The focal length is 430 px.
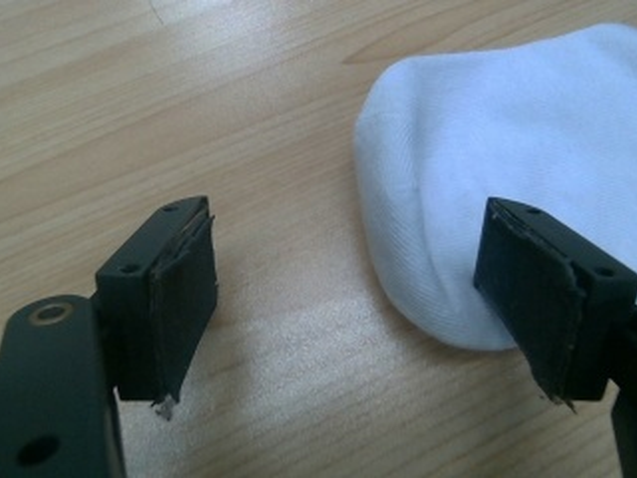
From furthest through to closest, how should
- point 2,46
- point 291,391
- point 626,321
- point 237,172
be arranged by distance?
point 2,46 > point 237,172 > point 291,391 > point 626,321

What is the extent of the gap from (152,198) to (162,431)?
61 millimetres

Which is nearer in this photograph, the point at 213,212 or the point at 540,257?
the point at 540,257

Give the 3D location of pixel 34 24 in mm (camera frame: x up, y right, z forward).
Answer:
(76, -100, 151)

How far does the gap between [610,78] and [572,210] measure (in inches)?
2.08

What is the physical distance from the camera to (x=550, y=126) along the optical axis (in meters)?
0.12

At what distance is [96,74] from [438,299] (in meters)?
0.13

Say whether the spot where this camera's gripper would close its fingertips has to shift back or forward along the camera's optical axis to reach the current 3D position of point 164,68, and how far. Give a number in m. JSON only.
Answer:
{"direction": "forward", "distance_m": 0.029}

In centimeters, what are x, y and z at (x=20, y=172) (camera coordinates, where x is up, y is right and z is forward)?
(1.9, -8.7, 12.5)

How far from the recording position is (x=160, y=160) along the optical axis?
126 mm

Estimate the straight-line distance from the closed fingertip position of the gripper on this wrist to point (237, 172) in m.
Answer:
0.04

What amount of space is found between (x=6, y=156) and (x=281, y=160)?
0.08 meters

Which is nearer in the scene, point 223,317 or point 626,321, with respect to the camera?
point 626,321

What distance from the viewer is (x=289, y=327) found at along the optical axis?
0.341 feet

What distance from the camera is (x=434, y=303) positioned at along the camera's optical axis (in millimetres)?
89

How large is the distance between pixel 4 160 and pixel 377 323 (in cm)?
11.8

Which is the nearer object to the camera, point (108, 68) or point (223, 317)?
point (223, 317)

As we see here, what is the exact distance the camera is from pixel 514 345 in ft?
0.31

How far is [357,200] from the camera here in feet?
0.39

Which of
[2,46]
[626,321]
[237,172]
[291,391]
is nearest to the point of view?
[626,321]

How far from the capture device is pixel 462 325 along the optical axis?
0.296ft

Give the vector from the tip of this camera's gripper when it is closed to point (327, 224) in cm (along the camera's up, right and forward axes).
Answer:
(0.6, -0.8, 0.4)

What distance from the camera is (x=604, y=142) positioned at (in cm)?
11.8

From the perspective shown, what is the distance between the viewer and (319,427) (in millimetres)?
95

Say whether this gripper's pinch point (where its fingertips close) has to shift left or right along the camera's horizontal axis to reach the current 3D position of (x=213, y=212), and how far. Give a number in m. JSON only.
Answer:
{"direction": "left", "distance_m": 0.038}

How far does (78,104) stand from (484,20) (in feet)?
0.45

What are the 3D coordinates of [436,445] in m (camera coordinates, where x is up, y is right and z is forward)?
(-0.044, 0.025, 0.092)
